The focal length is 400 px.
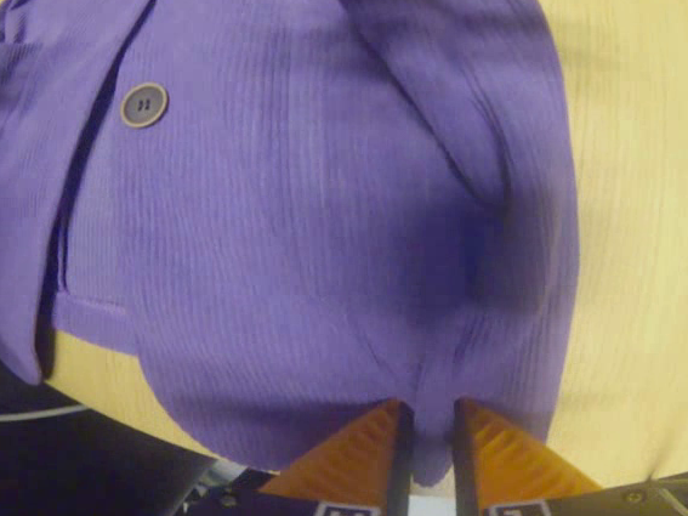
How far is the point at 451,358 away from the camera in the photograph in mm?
124

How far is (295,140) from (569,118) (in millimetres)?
96

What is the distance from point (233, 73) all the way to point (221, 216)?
0.059 m

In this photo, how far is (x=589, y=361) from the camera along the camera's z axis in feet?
0.383

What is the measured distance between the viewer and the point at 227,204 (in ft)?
0.426

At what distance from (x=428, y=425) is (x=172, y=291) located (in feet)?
0.356

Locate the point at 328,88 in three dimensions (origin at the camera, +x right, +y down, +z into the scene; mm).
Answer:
(-8, -63, 118)

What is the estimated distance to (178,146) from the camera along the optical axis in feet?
0.426

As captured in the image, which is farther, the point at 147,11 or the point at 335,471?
the point at 147,11

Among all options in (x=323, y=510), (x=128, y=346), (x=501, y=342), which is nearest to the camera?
(x=323, y=510)

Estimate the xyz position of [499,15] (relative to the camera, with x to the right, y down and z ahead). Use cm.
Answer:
(4.9, -9.6, 10.3)

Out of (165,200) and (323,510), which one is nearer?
(323,510)

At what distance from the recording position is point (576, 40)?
10.9 cm

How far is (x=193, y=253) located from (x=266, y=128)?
0.182 ft

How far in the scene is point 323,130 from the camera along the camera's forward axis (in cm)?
12.0

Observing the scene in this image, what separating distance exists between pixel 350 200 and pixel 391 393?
7.8cm

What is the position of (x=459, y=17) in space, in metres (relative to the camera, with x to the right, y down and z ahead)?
(0.035, -0.094, 0.106)

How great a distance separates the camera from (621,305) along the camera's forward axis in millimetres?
113

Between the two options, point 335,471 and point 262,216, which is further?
point 262,216

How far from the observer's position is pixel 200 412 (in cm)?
14.2

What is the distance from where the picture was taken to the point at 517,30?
10.2 cm

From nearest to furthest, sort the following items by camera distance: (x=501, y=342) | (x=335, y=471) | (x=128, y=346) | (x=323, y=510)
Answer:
(x=323, y=510), (x=335, y=471), (x=501, y=342), (x=128, y=346)

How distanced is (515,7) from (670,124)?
81 millimetres
